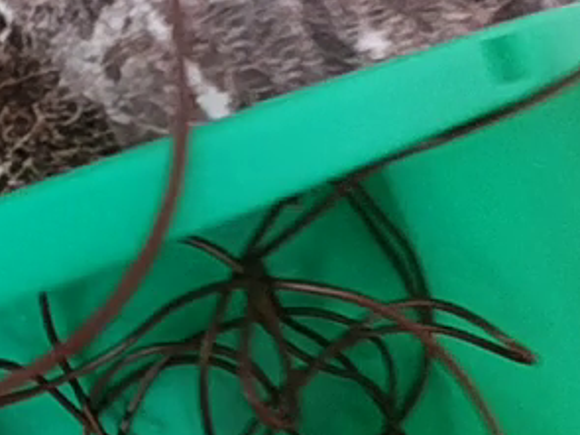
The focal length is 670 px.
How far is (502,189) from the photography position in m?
0.13

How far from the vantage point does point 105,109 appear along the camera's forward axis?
0.471ft

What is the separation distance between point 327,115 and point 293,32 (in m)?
0.09

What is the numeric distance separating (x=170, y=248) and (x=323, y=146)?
0.08 metres

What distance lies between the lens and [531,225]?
0.13 meters

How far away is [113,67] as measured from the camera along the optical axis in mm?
144

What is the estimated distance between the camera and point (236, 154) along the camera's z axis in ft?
0.24

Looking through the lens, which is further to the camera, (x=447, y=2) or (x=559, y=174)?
(x=447, y=2)

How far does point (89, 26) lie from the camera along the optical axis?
14.1 centimetres

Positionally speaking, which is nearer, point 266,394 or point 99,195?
point 99,195

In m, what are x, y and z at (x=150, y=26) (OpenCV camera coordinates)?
(-0.031, -0.044, 0.148)

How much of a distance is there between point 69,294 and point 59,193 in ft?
0.26

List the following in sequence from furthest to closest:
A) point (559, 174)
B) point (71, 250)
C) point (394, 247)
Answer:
point (394, 247) > point (559, 174) > point (71, 250)

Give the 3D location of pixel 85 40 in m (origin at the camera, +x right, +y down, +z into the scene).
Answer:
(-0.044, -0.040, 0.141)

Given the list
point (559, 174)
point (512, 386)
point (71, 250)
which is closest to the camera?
point (71, 250)

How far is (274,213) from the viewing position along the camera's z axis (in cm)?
15.7

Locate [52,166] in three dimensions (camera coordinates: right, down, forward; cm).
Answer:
(-5.1, -1.1, 13.9)

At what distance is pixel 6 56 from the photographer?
0.13 meters

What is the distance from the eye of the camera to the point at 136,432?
14.8cm

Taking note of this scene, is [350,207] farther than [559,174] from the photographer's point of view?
Yes

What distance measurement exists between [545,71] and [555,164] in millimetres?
29

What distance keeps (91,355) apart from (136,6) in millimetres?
79

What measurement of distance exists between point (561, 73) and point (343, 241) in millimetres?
80
